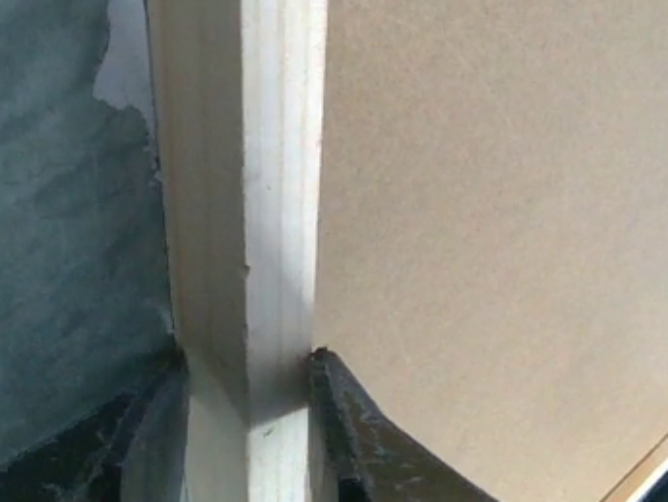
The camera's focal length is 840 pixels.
Between the board seen at (581, 86) and the spot at (618, 423), the one lying at greater depth is the spot at (618, 423).
Out of the spot at (6, 291) and the spot at (126, 351), closest to the camera is the spot at (6, 291).
Between the spot at (324, 247) and the spot at (18, 179), the nearer to the camera turns out to be the spot at (18, 179).
distance from the board seen at (581, 86) to the spot at (324, 247) is roughly 7.9 cm
Straight-line distance, the spot at (126, 351) to the spot at (6, 291): 2.8 cm.
Along the camera's viewing axis, the spot at (88, 231) is 12.2 cm out.
The camera is separated from the spot at (465, 262) by 19.0 cm.
Between the spot at (18, 179) and the spot at (465, 262), the distance is 10.9 cm.
